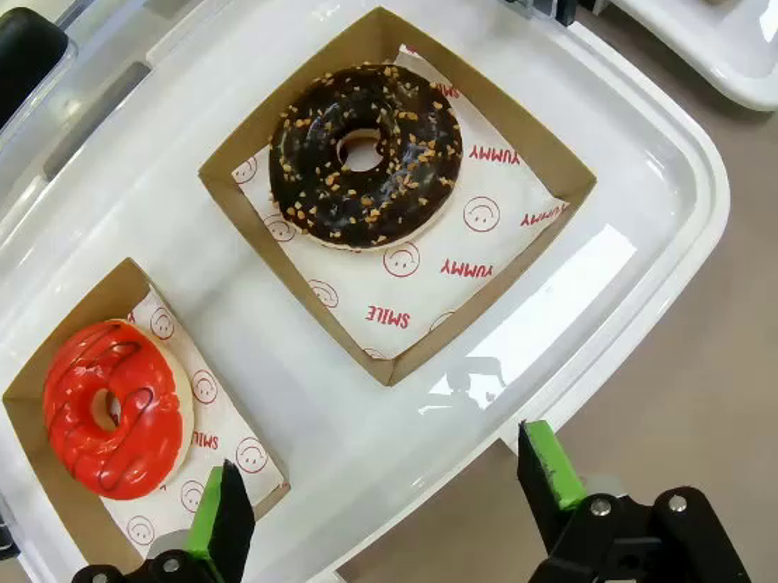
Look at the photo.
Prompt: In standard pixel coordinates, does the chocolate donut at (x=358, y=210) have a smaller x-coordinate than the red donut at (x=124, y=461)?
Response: no

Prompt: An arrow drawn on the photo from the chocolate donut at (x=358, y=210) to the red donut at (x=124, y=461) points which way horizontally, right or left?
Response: left

